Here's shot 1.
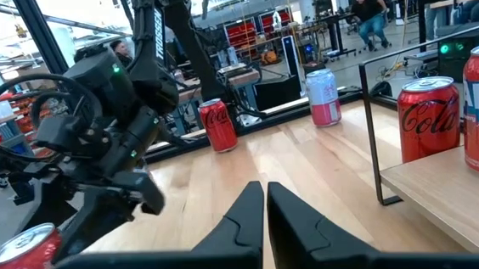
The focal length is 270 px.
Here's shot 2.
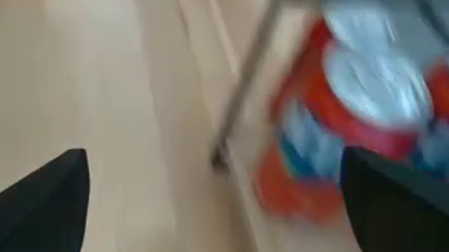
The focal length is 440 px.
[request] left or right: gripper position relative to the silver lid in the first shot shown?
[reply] right
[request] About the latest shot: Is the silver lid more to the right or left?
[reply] right
